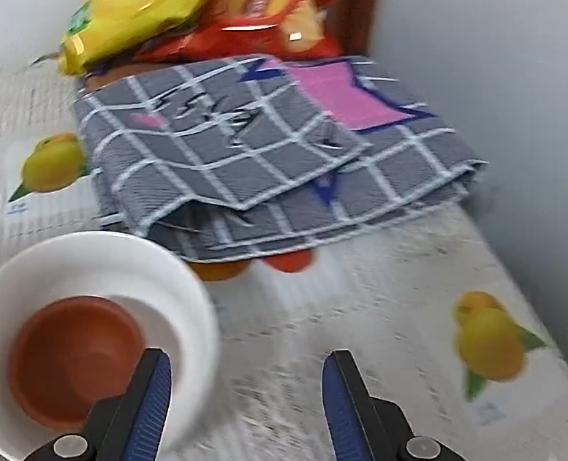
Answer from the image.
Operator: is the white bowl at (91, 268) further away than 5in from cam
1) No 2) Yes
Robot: 2
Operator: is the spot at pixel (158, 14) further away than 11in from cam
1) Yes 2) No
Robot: 1
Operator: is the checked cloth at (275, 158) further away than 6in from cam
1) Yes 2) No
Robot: 1
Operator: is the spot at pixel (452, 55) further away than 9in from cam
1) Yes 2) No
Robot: 1
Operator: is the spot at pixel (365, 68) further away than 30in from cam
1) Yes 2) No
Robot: 2
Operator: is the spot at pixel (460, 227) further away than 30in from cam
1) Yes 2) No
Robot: 2
